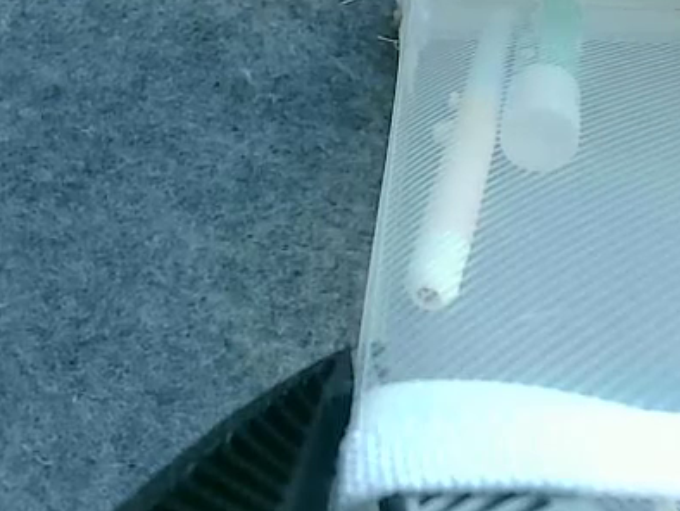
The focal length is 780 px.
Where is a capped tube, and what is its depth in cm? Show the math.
Location: (537, 102)
Opposite edges: (511, 82), (577, 82)
Size in the image = 577 − 511 = 66 px
True size ≈ 2.2 cm
Depth = focal length × true size / size in the image = 780 × 2.2 / 66 = 26.0 cm
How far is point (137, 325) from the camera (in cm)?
28.5
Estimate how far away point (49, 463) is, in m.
0.274
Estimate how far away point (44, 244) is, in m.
0.292
